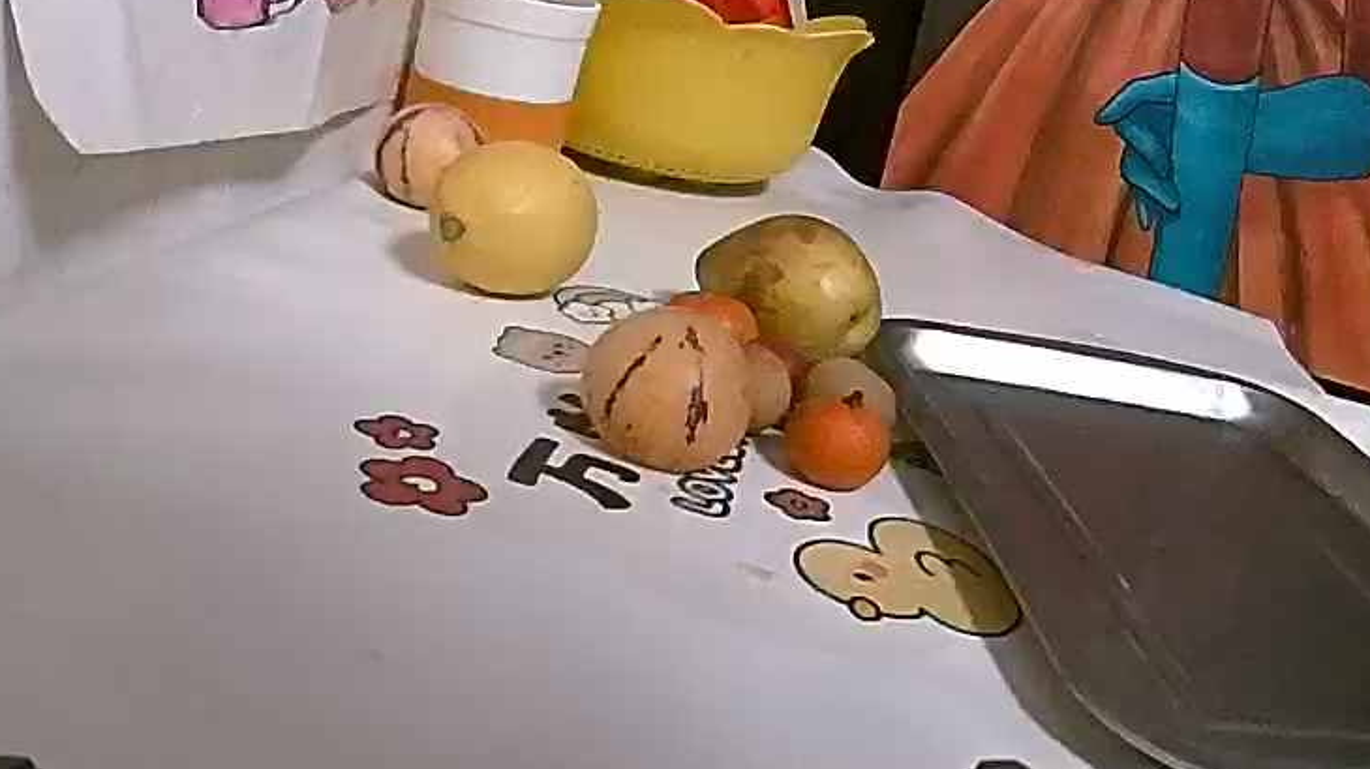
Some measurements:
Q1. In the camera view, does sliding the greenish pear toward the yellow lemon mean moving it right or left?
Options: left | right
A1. left

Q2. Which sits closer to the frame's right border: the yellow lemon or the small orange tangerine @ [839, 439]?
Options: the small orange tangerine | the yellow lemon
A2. the small orange tangerine

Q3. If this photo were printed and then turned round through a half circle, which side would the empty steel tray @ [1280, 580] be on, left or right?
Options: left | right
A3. left

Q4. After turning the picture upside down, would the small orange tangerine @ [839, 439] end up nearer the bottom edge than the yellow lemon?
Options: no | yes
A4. no

